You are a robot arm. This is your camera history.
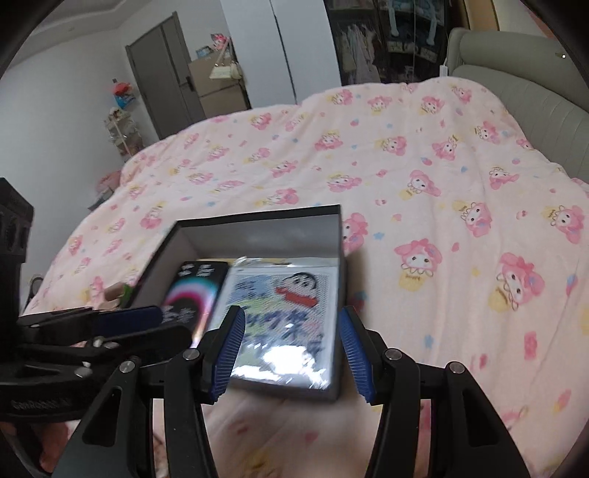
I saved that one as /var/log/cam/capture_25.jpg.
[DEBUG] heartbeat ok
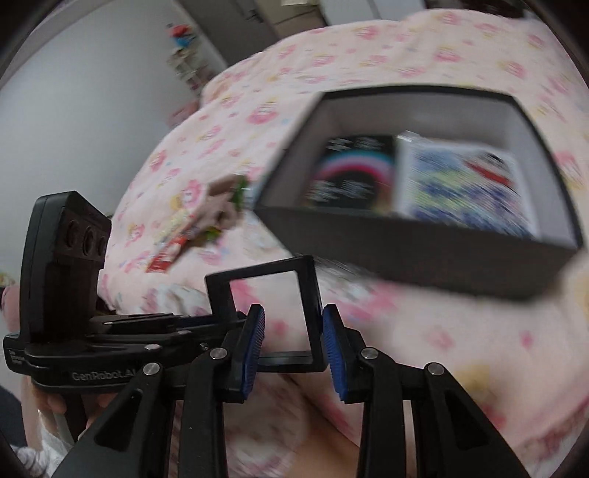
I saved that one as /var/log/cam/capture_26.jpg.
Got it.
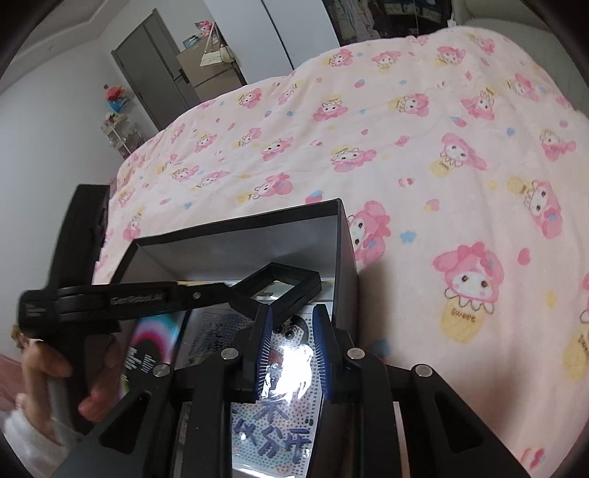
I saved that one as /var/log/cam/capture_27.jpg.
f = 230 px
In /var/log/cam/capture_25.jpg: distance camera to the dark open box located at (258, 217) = 33.7 centimeters
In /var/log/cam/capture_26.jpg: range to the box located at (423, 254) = 15.7 centimeters
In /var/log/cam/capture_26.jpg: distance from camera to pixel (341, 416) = 16.9 centimeters
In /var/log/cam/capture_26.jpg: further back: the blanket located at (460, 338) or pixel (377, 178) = Pixel (377, 178)
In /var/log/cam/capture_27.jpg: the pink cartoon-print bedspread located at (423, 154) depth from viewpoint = 27.9 centimeters
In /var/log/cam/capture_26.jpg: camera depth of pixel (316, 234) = 20.4 centimeters
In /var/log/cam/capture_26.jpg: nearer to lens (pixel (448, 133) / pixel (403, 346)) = Pixel (403, 346)
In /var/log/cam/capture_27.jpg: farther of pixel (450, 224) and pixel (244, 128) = Pixel (244, 128)
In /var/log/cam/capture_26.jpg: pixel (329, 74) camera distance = 52.1 centimeters
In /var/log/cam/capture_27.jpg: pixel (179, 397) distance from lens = 5.9 centimeters
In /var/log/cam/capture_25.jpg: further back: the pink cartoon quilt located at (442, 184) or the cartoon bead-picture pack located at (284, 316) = The pink cartoon quilt
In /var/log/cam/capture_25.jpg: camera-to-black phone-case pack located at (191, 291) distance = 33.2 centimeters
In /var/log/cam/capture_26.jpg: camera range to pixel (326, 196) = 25.5 centimeters
